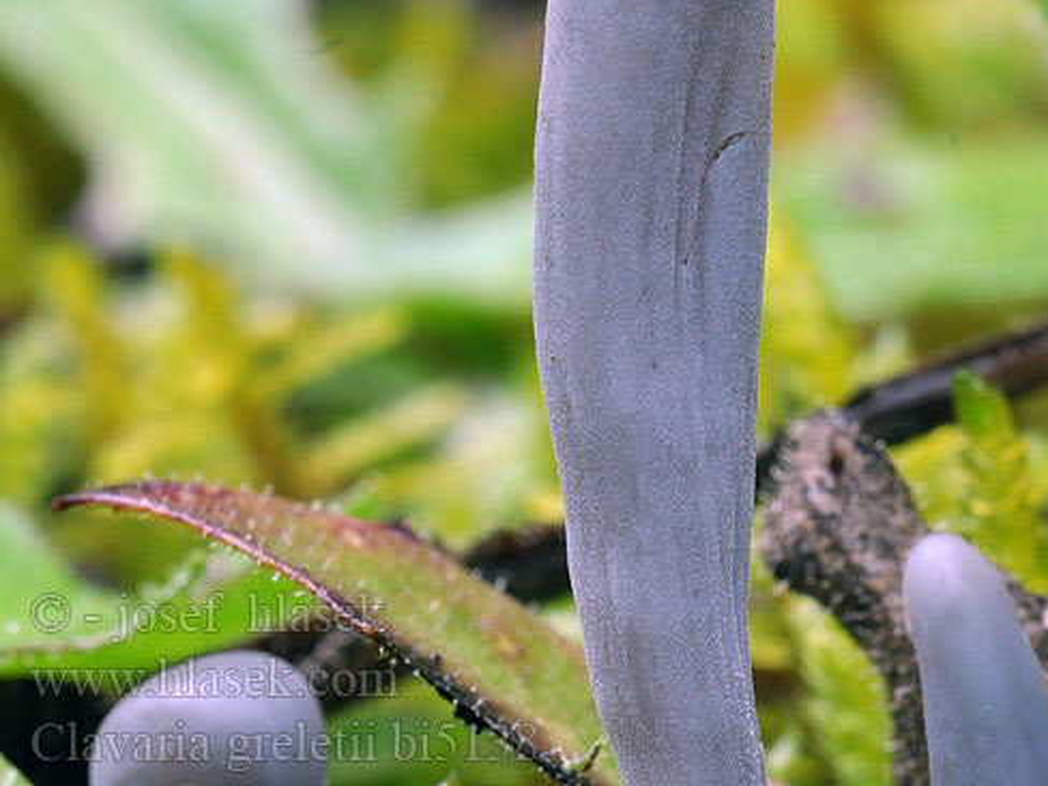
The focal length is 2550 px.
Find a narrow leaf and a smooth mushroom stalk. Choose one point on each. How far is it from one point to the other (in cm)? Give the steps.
Narrow leaf: at (409, 615), depth: about 6.9 cm
Smooth mushroom stalk: at (215, 726), depth: about 6.1 cm
Offset across the image: about 0.4 cm
Depth offset = 6.9 - 6.1 = 0.8 cm
Total distance = sqrt(offset across the image^2 + depth offset^2) = sqrt(0.4^2 + 0.8^2) = 0.9 cm
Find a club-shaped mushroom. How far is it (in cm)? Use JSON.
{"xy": [664, 198], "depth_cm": 6.1}
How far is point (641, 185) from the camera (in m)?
0.060
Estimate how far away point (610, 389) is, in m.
0.061
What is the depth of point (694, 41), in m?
0.059
